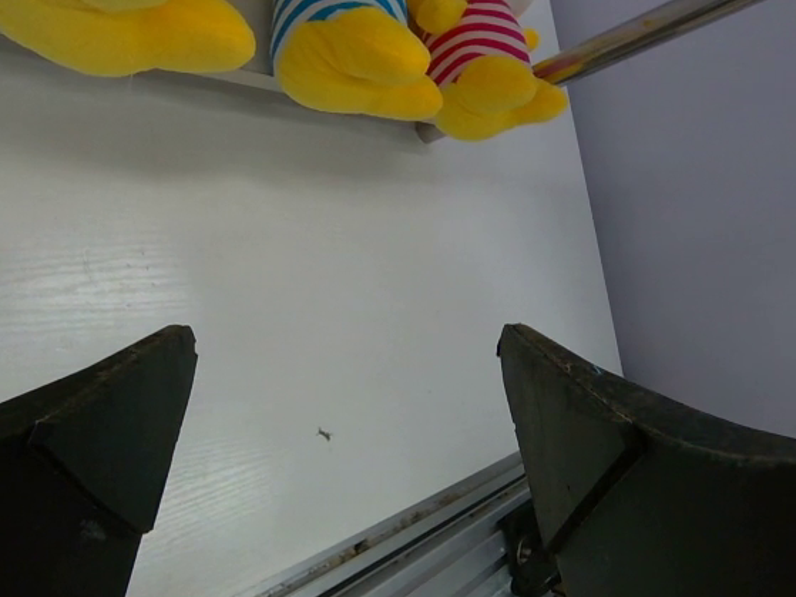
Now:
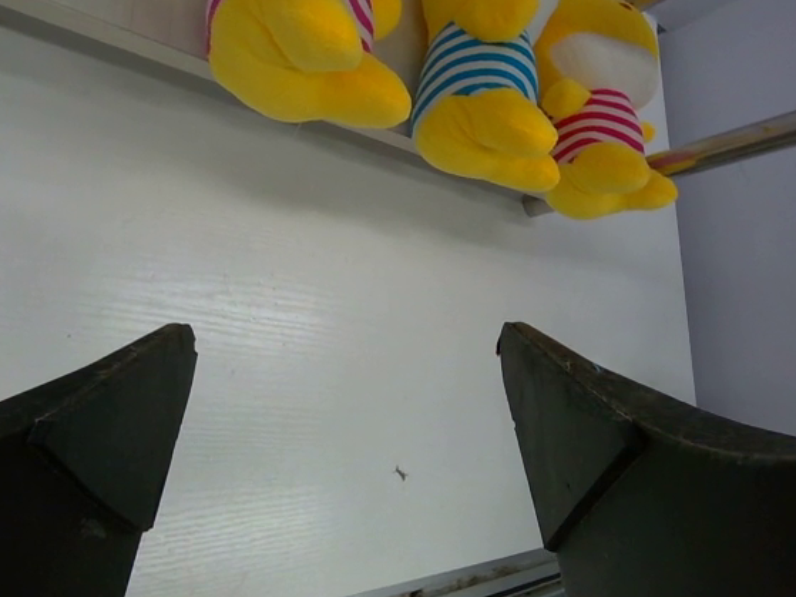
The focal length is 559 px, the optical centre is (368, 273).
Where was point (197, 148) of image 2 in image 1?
[19, 120]
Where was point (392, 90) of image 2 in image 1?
[227, 24]
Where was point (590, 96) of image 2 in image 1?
[467, 6]
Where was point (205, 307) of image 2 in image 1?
[66, 303]
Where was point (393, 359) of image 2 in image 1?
[299, 319]
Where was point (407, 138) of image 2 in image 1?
[269, 77]
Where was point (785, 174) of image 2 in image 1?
[669, 66]
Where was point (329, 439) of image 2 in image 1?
[240, 417]
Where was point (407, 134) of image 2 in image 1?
[268, 72]
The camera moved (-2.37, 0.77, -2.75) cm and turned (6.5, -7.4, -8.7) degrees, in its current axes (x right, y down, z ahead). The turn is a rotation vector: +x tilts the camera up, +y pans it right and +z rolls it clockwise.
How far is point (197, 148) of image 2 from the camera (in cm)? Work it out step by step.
Same point in image 1: (19, 120)
Lens distortion: small
Corrected for the turn = (19, 120) rotated by (-6.5, 7.4, 8.7) degrees = (139, 153)
Shift in x = 139 - 197 = -58 px
Pixels from centre = 139 - 368 = -229 px
Depth = (focal length · move right - pixels from centre · move ahead) / shift = (559 · (-2.37) - (-229) · (-2.75)) / (-58) = (-1324.83 - 629.75) / (-58) = -1954.58 / (-58) = 33.7 cm
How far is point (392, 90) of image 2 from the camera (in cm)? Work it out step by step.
Same point in image 1: (227, 24)
Lens distortion: small
Corrected for the turn = (227, 24) rotated by (-6.5, 7.4, 8.7) degrees = (338, 89)
Shift in x = 338 - 392 = -54 px
Pixels from centre = 338 - 368 = -30 px
Depth = (focal length · move right - pixels from centre · move ahead) / shift = (559 · (-2.37) - (-30) · (-2.75)) / (-54) = (-1324.83 - 82.5) / (-54) = -1407.33 / (-54) = 26.1 cm
